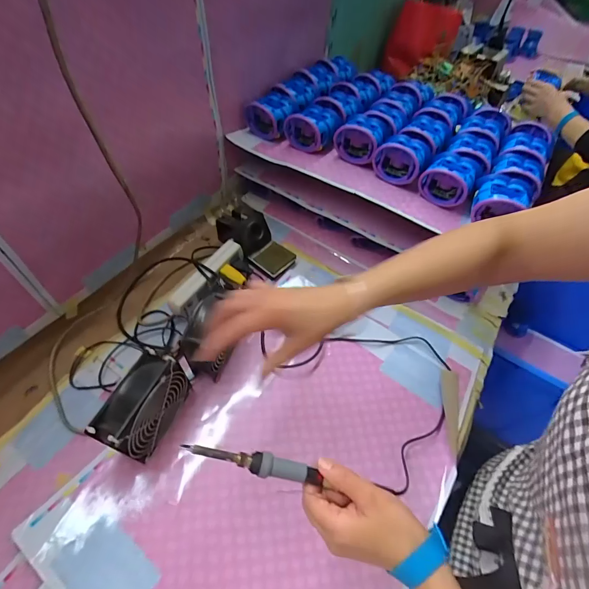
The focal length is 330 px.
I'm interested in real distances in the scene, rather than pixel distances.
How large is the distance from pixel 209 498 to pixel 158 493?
6.7cm

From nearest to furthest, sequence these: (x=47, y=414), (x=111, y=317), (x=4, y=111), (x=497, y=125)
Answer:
1. (x=4, y=111)
2. (x=47, y=414)
3. (x=111, y=317)
4. (x=497, y=125)

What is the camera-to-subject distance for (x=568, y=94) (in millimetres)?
1069

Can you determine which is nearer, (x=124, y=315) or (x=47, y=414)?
(x=47, y=414)

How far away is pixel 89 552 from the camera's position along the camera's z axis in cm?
39.4

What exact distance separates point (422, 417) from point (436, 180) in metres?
0.40

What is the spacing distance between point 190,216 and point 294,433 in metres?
0.47

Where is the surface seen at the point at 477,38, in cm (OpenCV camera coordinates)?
(71.0, -99.4, 129.0)

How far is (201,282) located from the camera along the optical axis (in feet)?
1.90

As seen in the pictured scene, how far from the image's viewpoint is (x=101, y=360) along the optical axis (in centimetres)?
53.9

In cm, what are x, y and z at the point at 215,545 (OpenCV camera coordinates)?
(-9.8, 31.1, 41.1)

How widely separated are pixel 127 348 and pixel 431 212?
563mm

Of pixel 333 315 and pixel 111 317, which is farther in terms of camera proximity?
pixel 111 317

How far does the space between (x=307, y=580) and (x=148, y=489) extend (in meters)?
0.23

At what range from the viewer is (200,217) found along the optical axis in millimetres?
709

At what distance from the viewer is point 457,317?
634 millimetres

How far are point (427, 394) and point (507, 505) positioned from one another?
0.17 m

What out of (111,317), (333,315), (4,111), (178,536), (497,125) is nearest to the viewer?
(333,315)

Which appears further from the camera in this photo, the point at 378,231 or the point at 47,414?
the point at 378,231

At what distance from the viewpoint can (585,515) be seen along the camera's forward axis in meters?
0.18

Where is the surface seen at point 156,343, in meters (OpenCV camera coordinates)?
(-0.229, 0.081, 0.550)

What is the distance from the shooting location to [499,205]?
1.739 feet

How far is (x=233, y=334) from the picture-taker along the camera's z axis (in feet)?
1.02
